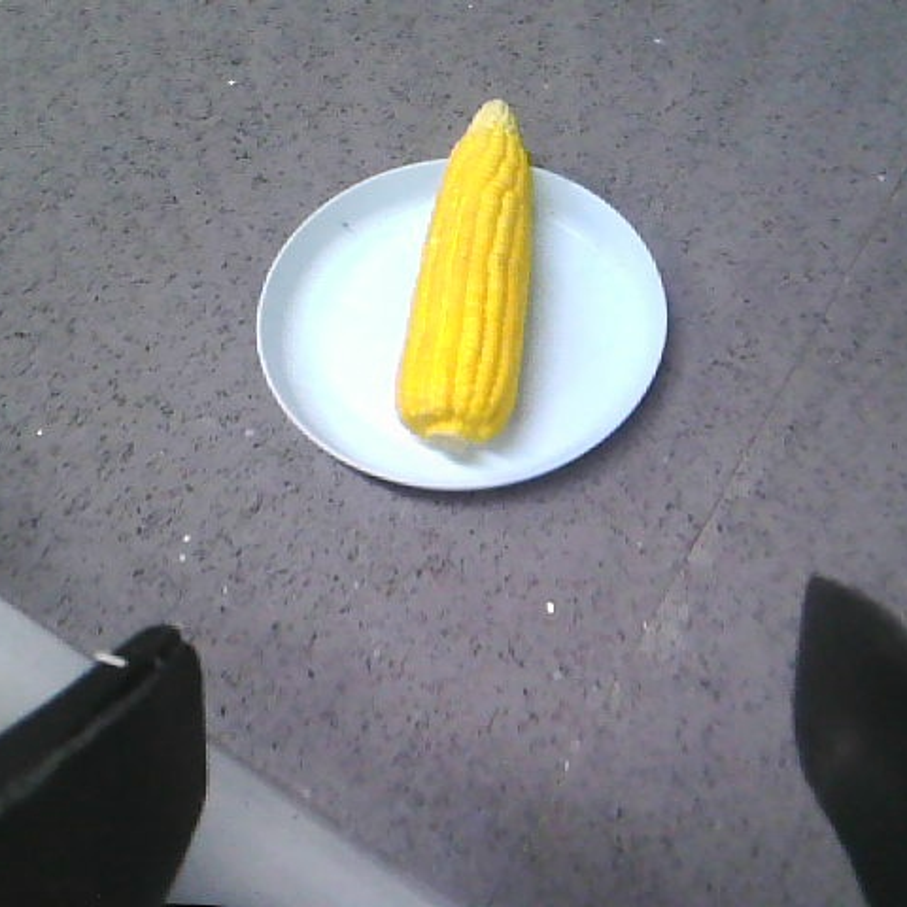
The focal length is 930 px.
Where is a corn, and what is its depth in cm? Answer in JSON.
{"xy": [462, 358], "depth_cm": 37.5}
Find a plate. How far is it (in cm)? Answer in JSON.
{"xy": [339, 282], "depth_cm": 44.6}
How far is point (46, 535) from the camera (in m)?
0.390
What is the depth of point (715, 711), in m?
0.349
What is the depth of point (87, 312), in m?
0.446
